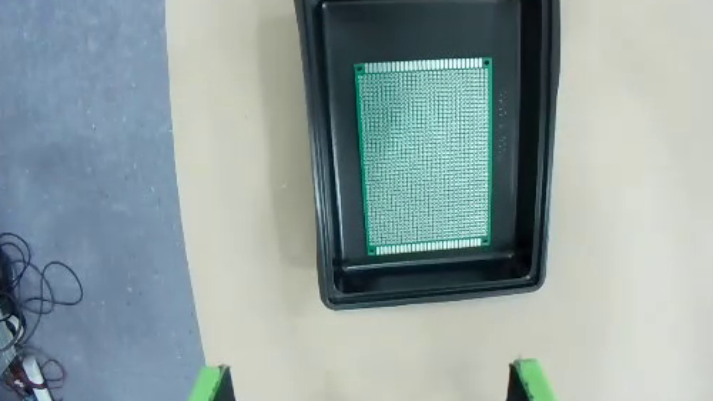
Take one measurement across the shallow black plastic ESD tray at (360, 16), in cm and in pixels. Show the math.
True size ~ 13.3 cm
Opposite edges: (311, 142), (553, 123)
Size in the image = sqrt((553 - 311)**2 + (142 - 123)**2) = 243 px
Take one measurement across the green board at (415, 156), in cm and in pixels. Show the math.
True size ~ 7.8 cm
Opposite edges: (362, 159), (491, 152)
Size in the image = sqrt((491 - 362)**2 + (159 - 152)**2) = 129 px
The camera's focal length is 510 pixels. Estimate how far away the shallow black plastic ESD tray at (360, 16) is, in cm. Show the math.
Distance from the camera = focal length * true size / size in the image = 510 * 13.3 / 243 = 27.9 cm
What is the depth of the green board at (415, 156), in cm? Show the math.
Distance from the camera = focal length * true size / size in the image = 510 * 7.8 / 129 = 30.8 cm
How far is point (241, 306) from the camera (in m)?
0.336
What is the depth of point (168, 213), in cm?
121.9
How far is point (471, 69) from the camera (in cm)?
28.3
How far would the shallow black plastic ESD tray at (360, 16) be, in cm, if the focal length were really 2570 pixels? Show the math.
Distance from the camera = focal length * true size / size in the image = 2570 * 13.3 / 243 = 140.7 cm
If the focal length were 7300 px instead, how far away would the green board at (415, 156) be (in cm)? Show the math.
Distance from the camera = focal length * true size / size in the image = 7300 * 7.8 / 129 = 441.4 cm
